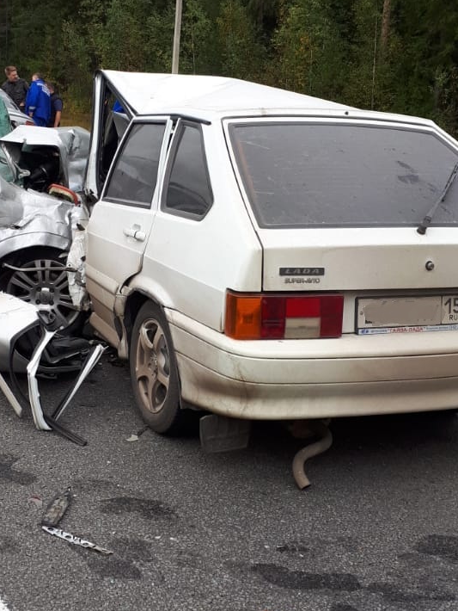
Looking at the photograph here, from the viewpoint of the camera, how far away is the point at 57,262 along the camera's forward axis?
18.7ft

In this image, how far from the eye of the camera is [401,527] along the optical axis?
351cm

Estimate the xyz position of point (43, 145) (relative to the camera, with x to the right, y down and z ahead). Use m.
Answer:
(-1.43, -1.23, 6.63)

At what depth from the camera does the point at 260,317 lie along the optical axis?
137 inches

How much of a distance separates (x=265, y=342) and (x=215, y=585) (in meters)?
0.96

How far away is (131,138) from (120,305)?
1.08m

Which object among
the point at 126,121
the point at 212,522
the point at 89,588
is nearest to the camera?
the point at 89,588

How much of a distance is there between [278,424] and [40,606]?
1971mm

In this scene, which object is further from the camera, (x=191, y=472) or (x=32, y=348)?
(x=32, y=348)

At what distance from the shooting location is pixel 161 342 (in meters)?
4.14

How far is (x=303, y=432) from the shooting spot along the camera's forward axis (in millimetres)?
4212

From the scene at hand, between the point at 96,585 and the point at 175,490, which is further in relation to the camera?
the point at 175,490

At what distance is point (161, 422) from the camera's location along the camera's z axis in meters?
4.22

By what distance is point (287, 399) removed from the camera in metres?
3.52

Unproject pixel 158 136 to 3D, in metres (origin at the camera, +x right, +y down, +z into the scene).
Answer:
(-0.38, -0.91, 4.68)

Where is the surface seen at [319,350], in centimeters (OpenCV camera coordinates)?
(35, 18, 349)

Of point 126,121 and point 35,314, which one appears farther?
point 126,121

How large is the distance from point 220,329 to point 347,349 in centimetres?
51

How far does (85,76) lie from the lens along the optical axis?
47124 millimetres

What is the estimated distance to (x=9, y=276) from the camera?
5.67 metres

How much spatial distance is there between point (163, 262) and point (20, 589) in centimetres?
170

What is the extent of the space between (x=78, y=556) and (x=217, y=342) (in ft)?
3.24

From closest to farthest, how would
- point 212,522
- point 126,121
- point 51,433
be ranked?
point 212,522 < point 51,433 < point 126,121
